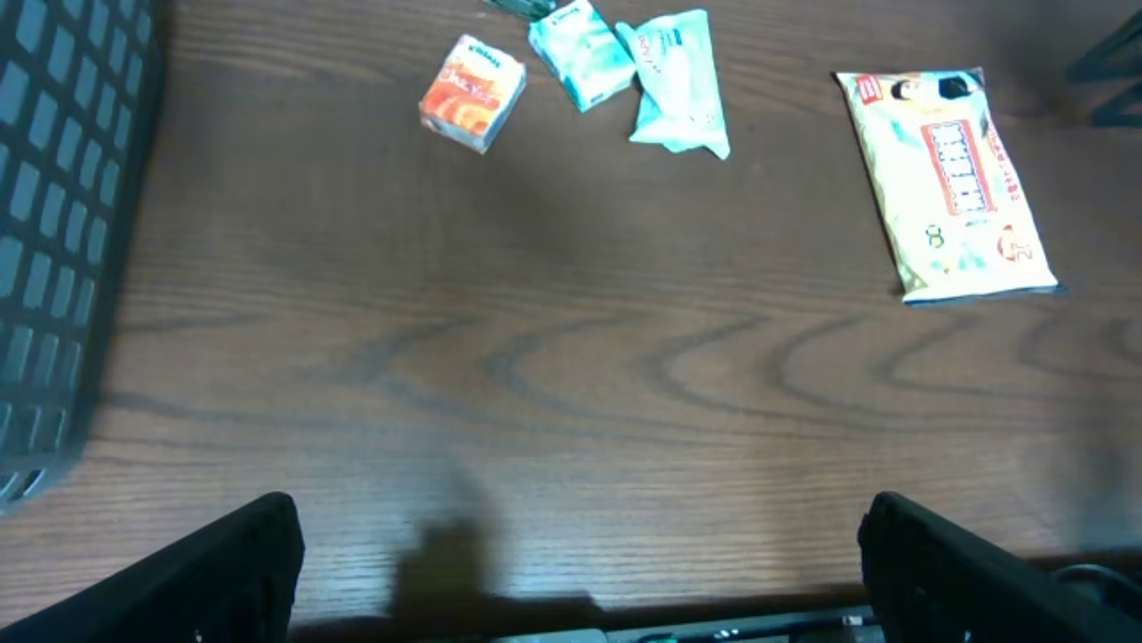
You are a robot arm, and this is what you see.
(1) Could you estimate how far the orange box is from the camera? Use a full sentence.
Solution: From the viewpoint of this photo, the orange box is 421 millimetres away.
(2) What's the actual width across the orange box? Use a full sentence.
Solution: A grasp on the orange box requires a jaw opening of about 56 millimetres.
